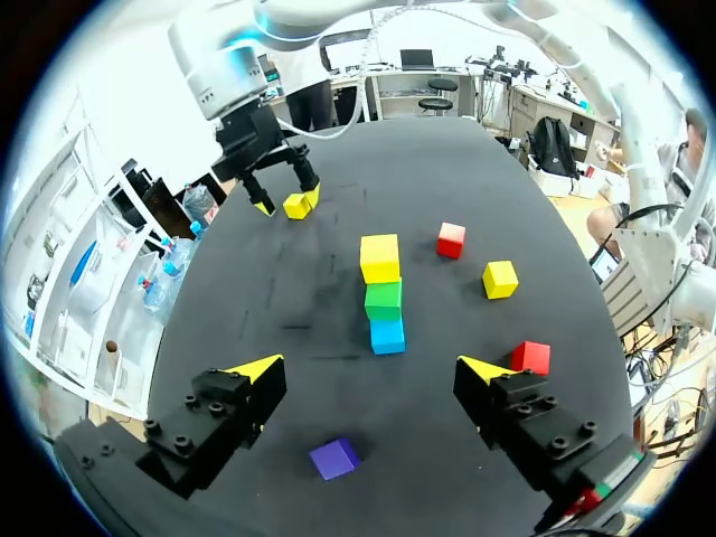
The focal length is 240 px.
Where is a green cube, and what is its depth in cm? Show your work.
Pixel: (384, 297)
Edges: (383, 283), (383, 320)
Size in pixels = 320 - 283 = 37 px
Physical size ~ 3.3 cm
Depth = focal length * physical size / size in pixels = 240 * 3.3 / 37 = 21.4 cm
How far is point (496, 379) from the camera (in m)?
0.07
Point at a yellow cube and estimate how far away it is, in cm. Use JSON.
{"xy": [500, 282], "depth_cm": 21.8}
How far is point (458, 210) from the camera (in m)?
0.33
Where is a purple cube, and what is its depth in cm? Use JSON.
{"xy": [337, 459], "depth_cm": 14.7}
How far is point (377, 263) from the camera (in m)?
0.18
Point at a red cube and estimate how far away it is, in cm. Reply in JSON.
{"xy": [451, 239], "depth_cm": 26.0}
